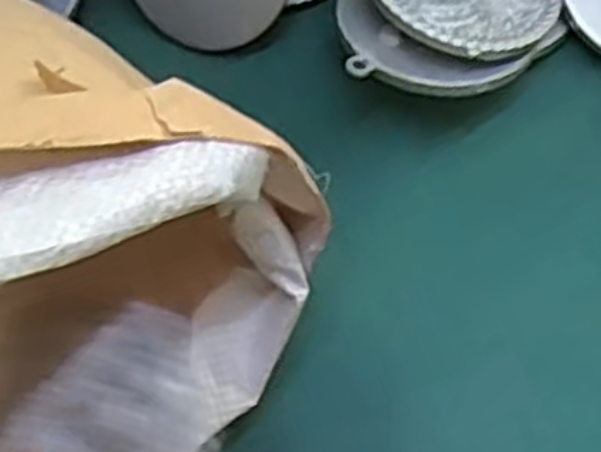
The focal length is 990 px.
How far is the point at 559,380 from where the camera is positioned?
1.089ft

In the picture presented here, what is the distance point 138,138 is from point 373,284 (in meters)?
0.136

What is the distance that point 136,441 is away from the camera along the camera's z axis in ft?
0.788

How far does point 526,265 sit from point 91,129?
178mm

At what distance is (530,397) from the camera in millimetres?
331

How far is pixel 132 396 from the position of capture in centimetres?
24.5

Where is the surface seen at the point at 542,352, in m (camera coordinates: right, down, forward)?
(0.083, 0.043, 0.336)

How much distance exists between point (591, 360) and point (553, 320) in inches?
0.73

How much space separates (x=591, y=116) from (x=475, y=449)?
5.20 inches

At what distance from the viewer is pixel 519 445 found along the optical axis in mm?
326

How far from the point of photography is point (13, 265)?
204 millimetres

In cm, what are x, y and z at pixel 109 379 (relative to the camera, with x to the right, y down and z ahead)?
(-4.8, 3.8, 24.8)

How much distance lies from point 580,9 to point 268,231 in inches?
6.47

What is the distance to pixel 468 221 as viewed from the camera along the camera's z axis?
0.354 metres

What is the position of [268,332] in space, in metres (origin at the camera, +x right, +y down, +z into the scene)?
(-0.010, 0.035, 0.324)

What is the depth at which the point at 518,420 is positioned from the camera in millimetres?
329

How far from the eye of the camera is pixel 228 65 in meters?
0.401

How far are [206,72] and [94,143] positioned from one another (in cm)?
18.0
